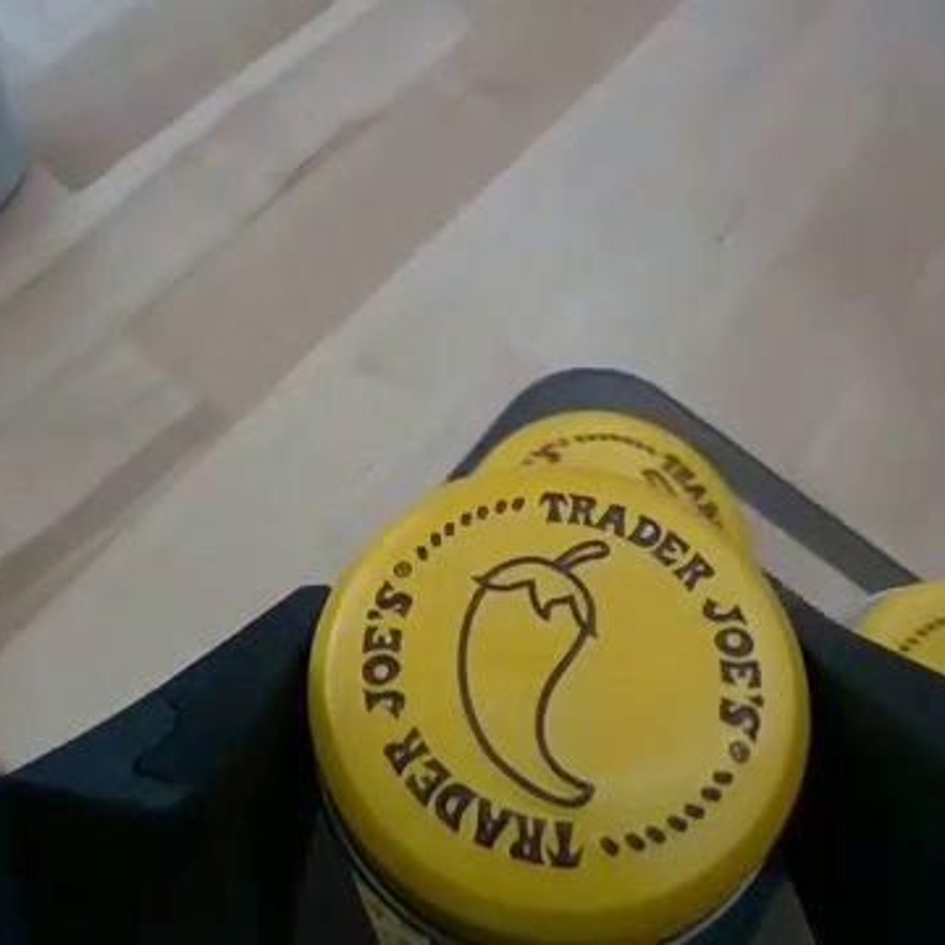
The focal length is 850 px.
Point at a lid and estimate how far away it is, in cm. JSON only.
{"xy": [563, 699], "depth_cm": 7.8}
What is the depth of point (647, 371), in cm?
27.9
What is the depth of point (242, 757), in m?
0.07
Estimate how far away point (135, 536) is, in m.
0.24
